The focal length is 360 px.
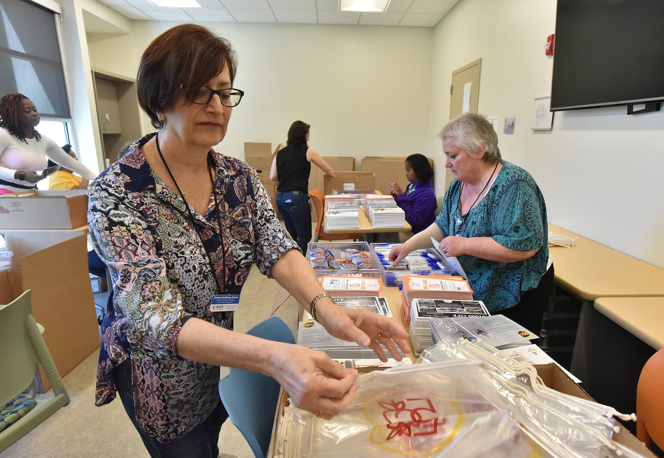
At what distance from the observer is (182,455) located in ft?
3.45

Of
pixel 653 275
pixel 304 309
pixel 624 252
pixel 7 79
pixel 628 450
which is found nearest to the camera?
pixel 628 450

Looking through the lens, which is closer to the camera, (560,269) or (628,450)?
(628,450)

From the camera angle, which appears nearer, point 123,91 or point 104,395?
point 104,395

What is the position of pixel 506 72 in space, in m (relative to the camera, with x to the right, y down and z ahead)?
(1.67, -1.50, 3.46)

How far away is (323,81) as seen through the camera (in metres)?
5.92

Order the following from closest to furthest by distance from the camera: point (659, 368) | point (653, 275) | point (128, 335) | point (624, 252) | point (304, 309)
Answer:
point (128, 335), point (659, 368), point (304, 309), point (653, 275), point (624, 252)

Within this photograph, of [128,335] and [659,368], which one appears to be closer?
[128,335]

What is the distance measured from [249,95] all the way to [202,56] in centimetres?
545

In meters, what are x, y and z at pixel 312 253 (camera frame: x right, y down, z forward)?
(-0.10, 0.13, 1.87)

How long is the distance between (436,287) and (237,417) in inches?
30.4

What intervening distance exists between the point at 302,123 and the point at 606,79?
2.56 m

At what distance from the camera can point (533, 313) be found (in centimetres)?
170

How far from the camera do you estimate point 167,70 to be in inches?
33.0

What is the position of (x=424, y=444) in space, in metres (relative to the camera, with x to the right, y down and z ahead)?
(0.16, 0.38, 0.63)

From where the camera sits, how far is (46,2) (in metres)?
4.05

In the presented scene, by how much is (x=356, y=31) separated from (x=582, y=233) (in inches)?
186

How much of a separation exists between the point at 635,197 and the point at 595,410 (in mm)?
1952

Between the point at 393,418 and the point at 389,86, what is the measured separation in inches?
236

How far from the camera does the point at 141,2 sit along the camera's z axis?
4.81 meters

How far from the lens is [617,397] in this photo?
5.66 ft

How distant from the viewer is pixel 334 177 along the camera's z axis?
14.9ft

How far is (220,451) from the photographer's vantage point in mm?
1831
